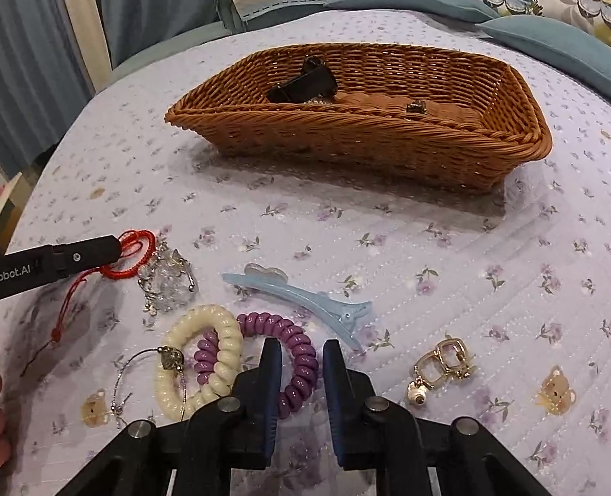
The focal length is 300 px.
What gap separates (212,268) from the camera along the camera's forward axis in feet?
0.539

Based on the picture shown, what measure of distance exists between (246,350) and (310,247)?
0.067m

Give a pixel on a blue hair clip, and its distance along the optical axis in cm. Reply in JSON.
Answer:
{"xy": [302, 298], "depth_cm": 13.9}

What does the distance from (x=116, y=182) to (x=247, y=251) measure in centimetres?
19.4

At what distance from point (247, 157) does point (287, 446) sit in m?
0.216

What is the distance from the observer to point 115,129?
1.236 feet

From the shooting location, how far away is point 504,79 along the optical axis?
191 mm

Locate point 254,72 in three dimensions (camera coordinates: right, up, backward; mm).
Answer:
(-57, 202, -293)

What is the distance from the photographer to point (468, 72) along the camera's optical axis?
0.222 metres

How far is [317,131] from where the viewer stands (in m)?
0.171

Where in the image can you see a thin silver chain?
[167,358]

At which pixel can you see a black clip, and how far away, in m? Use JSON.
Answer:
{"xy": [302, 81], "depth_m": 0.218}

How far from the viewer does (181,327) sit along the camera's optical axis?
0.130 metres

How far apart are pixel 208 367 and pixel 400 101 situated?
276 mm

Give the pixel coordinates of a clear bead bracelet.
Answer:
[167, 283]

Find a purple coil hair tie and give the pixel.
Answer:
(302, 370)

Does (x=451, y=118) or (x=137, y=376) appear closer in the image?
(x=137, y=376)

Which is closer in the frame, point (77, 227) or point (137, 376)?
point (137, 376)

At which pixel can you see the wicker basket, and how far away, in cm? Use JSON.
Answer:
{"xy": [350, 143], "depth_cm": 17.6}

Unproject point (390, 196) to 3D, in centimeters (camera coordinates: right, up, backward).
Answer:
(5.4, 3.4, -18.4)

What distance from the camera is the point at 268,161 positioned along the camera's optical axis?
9.15 inches

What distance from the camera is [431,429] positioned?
66 millimetres

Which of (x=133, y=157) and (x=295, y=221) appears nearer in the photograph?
(x=295, y=221)
